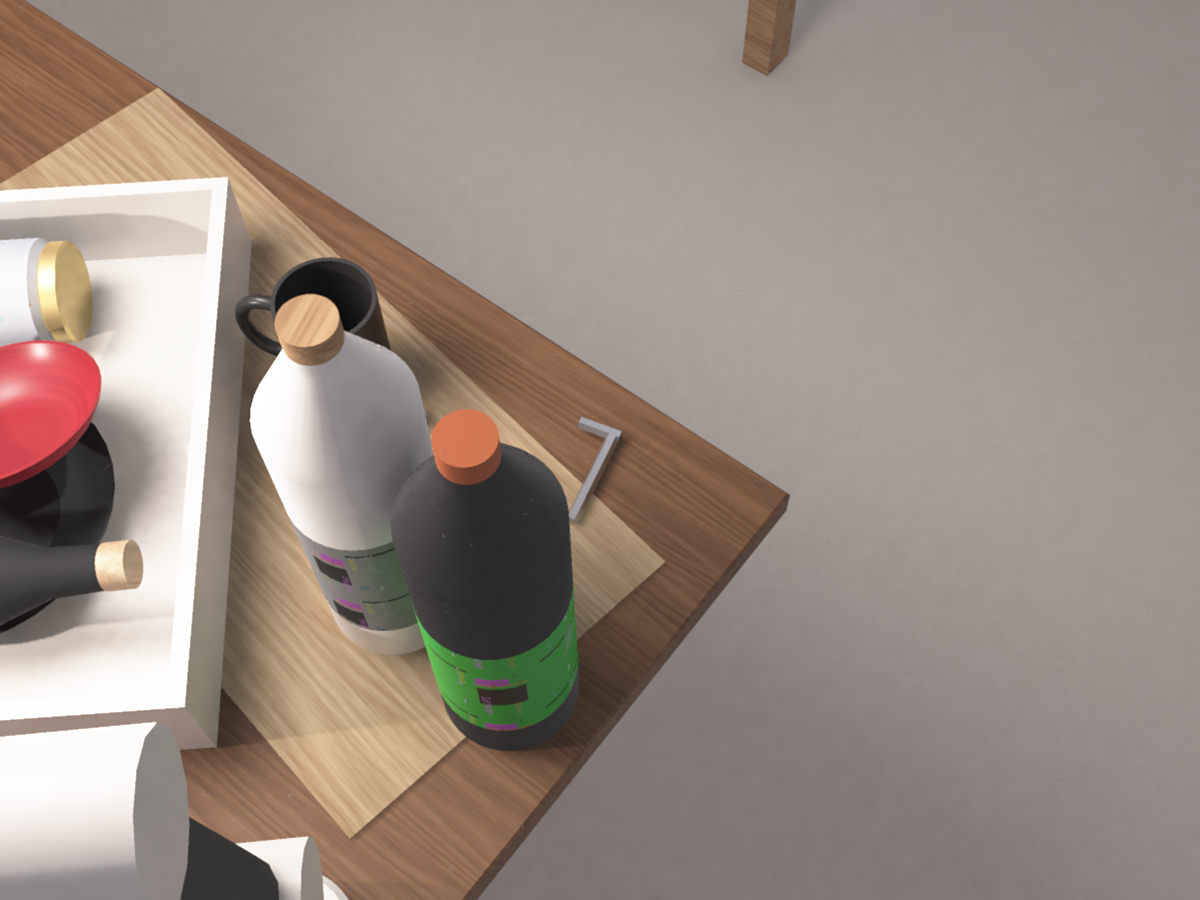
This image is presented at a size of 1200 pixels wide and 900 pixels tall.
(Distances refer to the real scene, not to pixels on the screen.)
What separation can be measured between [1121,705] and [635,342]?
0.829 m

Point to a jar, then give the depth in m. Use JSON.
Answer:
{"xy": [43, 292], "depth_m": 0.950}

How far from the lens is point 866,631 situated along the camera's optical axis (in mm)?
1804

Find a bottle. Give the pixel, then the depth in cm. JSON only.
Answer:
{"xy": [344, 464], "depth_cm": 68.5}

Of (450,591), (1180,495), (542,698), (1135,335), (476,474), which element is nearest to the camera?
(476,474)

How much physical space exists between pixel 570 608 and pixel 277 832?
0.249 m

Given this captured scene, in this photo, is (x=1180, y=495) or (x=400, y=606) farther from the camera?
(x=1180, y=495)

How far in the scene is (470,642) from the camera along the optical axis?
70.5 cm

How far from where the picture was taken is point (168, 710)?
80.0cm

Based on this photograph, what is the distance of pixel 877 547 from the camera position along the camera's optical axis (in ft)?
6.118

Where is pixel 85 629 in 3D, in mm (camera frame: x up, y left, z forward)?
(-117, 336, 899)

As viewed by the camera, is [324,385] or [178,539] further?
[178,539]

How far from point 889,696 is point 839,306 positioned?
2.006 feet

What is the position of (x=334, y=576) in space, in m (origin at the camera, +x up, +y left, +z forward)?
(-0.073, 0.153, 0.796)

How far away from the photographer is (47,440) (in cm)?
90.1

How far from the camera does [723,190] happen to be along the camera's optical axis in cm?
217.8

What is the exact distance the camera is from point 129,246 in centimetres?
103.8

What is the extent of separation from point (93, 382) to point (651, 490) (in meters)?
0.379

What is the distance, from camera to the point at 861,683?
176.9cm
